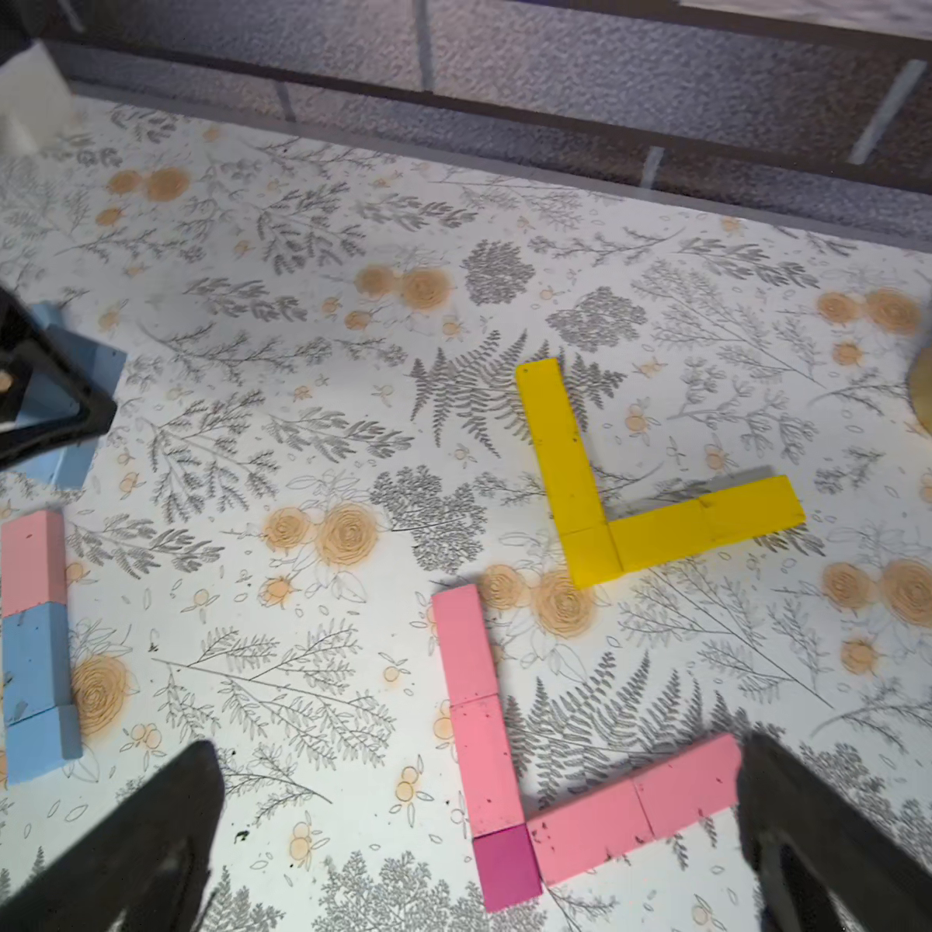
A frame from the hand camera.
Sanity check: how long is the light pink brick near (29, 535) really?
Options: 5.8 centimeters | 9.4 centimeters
5.8 centimeters
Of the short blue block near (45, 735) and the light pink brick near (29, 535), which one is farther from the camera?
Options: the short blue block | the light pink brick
the light pink brick
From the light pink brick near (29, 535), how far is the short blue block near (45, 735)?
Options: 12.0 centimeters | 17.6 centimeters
12.0 centimeters
